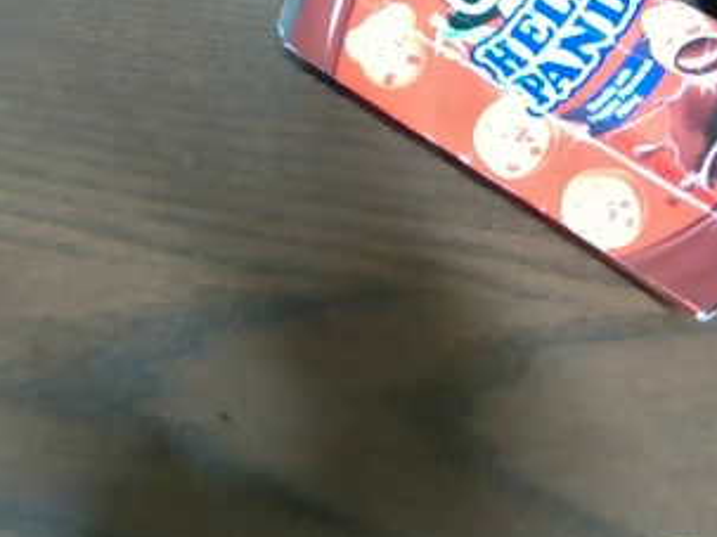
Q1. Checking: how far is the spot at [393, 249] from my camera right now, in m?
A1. 0.225 metres or so.

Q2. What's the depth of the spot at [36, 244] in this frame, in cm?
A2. Maybe 21.2 centimetres.

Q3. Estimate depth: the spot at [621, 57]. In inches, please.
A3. The camera is 8.3 inches from the spot at [621, 57].

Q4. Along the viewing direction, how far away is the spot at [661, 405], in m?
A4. Somewhere near 0.215 metres.

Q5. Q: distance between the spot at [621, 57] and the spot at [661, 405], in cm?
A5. About 9.3 centimetres apart.

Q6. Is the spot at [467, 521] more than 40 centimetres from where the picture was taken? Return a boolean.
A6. false

